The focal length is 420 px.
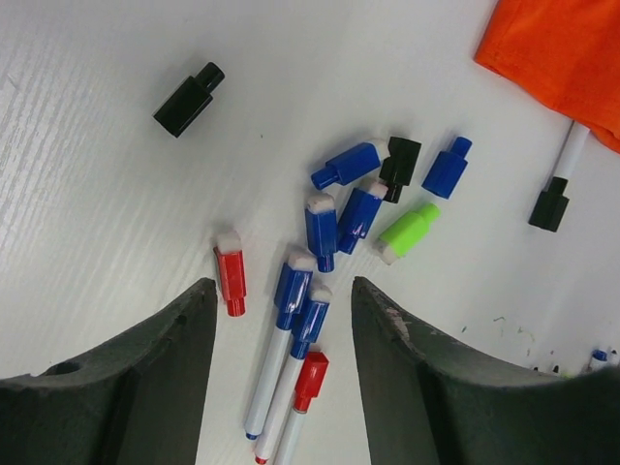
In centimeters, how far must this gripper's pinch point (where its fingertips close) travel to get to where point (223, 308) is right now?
7.4

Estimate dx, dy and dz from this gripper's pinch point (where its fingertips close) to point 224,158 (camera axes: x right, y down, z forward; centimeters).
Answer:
(-3.0, -5.3, 4.2)

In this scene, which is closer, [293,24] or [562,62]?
[293,24]

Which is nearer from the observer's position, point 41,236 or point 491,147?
point 41,236

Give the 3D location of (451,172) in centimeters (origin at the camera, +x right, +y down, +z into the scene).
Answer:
(7.6, -3.2, 23.0)

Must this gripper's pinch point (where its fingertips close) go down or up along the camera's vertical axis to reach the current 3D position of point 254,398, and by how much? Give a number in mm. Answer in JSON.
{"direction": "down", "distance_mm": 75}

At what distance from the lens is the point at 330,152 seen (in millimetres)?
210

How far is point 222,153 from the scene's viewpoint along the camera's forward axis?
7.45 inches

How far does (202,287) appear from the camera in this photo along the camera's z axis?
12.9 cm

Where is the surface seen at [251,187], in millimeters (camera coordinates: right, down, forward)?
(-28, -21, 199)

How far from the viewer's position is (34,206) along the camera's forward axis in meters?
0.165

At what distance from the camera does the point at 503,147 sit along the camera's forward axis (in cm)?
25.3

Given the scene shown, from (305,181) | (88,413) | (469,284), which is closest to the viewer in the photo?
(88,413)

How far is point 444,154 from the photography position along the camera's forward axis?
232 mm

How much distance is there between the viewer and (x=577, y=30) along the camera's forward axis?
0.237m

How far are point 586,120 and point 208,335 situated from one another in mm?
252

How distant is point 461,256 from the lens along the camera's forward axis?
0.870 ft

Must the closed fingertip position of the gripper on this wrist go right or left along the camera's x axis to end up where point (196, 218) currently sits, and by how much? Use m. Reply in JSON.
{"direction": "left", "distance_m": 0.044}

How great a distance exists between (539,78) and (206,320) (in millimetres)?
228

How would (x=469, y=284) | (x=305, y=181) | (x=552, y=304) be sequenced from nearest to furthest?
(x=305, y=181) → (x=469, y=284) → (x=552, y=304)

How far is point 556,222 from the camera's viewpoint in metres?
0.271

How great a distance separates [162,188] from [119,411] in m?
0.137

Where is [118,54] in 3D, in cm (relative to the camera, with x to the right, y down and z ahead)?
(-7.6, -7.1, 16.2)

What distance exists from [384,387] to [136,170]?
0.449 feet

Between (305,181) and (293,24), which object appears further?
(305,181)

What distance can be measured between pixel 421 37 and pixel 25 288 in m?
0.219

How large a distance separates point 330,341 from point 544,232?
165 mm
